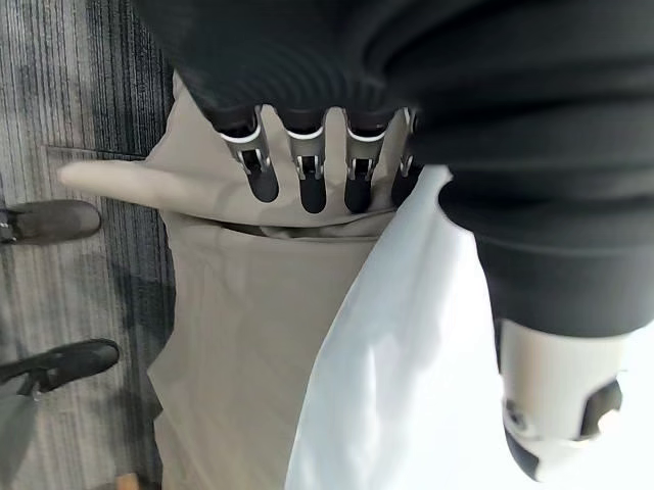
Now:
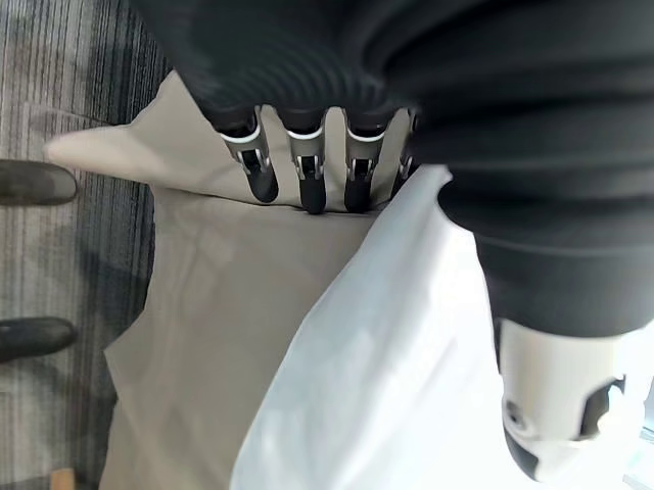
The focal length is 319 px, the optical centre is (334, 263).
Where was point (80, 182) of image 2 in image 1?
[102, 213]
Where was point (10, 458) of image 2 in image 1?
[79, 470]
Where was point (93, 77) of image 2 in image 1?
[98, 110]
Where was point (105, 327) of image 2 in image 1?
[146, 342]
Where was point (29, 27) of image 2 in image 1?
[32, 73]
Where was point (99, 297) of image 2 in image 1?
[137, 316]
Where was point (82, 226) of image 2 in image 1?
[111, 253]
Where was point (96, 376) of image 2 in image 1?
[144, 387]
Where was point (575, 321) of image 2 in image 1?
on the gripper
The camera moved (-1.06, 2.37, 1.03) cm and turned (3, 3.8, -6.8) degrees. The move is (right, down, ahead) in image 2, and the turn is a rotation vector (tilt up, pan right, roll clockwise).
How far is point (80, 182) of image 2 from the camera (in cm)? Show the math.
In image 1: (102, 213)
Lens distortion: small
Corrected for the turn = (102, 213) rotated by (-3, -3.8, 6.8) degrees = (77, 198)
Parallax in y = 198 - 182 = 16 px
Pixels from centre = 198 - 263 = -65 px
Depth = (focal length × move down - pixels from centre × move ahead) / parallax = (319 × 2.37 - (-65) × 1.03) / 16 = (756.03 - (-66.95)) / 16 = 822.98 / 16 = 51.4 cm
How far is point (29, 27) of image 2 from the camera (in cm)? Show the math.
In image 1: (32, 73)
Lens distortion: too large to triangulate
Estimated depth ≈ 43.3 cm
